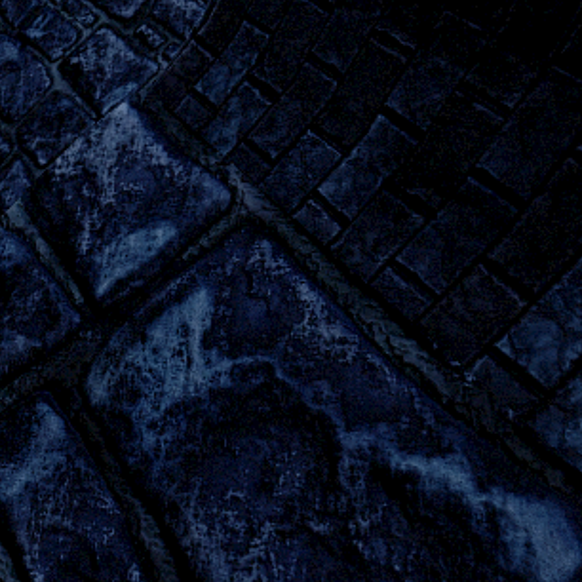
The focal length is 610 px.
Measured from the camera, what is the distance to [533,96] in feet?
5.25

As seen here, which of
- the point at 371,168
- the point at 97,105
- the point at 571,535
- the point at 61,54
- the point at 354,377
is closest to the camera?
the point at 571,535

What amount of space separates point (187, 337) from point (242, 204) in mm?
467

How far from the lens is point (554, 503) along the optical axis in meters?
1.52

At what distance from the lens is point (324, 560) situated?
163cm

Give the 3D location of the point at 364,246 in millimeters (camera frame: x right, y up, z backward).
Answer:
(205, 142, -1813)

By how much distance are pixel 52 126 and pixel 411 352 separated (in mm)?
3992

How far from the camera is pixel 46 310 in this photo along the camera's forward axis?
6.91ft

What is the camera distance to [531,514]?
60.2 inches

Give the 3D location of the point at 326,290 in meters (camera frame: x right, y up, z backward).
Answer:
(0.09, 0.01, -1.82)

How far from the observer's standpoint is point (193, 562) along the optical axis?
1.72 meters

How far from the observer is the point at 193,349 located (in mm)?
1894

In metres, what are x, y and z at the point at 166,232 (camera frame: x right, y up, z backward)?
(-0.43, 0.21, -2.05)

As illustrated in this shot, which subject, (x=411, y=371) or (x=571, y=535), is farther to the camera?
(x=411, y=371)

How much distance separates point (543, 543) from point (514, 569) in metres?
0.09

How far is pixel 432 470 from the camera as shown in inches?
63.4

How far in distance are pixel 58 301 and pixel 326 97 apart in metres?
1.17

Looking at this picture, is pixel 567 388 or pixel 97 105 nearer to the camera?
pixel 567 388

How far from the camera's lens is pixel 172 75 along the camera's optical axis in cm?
223

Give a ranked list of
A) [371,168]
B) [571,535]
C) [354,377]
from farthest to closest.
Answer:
[371,168] > [354,377] > [571,535]

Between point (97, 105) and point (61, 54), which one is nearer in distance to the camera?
point (97, 105)

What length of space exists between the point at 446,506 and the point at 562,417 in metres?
0.34

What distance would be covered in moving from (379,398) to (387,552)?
0.36m
